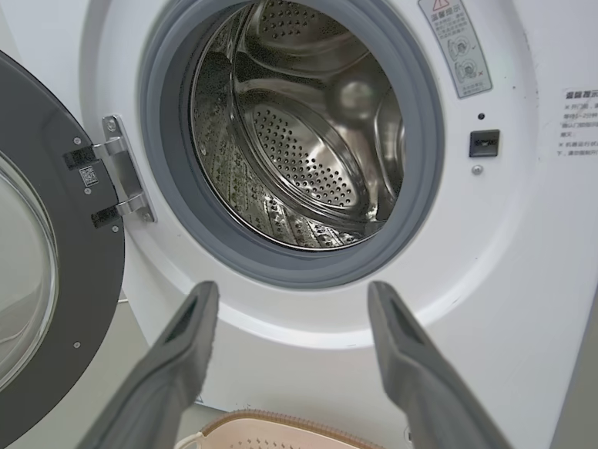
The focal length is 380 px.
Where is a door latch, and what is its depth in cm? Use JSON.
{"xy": [112, 150], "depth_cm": 47.1}
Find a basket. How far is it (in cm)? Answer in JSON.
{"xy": [259, 447], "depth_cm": 56.1}
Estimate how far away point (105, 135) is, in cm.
47.7
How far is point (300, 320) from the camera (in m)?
0.514
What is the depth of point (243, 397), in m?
0.647
